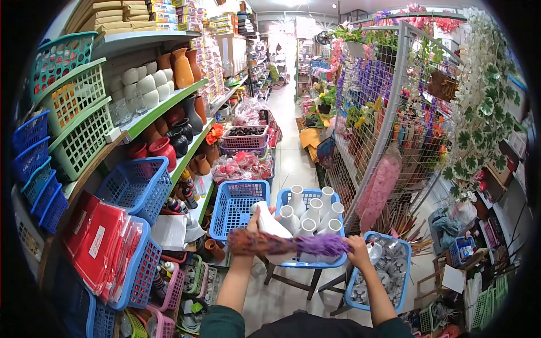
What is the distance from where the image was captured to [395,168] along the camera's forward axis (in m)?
0.757

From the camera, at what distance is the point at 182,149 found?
904mm

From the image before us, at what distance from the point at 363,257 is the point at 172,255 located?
90.6cm

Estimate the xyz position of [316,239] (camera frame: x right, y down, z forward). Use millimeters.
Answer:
(120, 204, 447)

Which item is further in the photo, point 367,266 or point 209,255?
point 209,255

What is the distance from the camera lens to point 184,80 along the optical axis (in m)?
0.876

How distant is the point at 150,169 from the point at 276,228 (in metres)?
0.655

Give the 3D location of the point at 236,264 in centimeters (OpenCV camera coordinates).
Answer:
(-10.6, 27.5, 42.6)

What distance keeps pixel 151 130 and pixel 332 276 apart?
1.795m

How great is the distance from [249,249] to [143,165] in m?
0.682

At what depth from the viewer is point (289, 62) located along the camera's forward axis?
5.744 meters

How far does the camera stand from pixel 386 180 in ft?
2.608

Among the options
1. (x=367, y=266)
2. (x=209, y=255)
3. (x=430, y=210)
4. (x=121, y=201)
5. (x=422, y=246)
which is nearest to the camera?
(x=367, y=266)

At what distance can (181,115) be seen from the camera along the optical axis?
3.413 ft

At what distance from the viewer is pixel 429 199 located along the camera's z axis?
1603 mm

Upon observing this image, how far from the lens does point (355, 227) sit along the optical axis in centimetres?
136.9

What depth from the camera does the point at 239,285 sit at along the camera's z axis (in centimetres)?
38.1

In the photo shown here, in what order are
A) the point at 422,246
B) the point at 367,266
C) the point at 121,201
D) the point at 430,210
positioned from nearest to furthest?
the point at 367,266 → the point at 121,201 → the point at 422,246 → the point at 430,210

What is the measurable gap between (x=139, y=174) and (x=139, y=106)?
0.345 metres

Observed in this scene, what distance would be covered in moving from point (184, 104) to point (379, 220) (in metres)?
1.653

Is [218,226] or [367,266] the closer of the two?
[367,266]

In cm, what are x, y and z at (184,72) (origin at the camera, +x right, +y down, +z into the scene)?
(-56.7, -60.4, 86.1)
